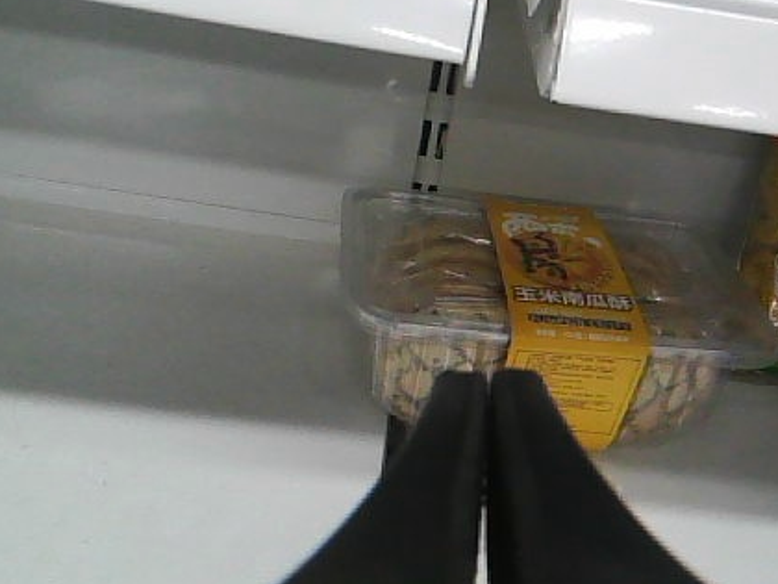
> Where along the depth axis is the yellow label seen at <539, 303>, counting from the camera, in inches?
18.8 in.
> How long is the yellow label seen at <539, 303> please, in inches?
6.0 in.
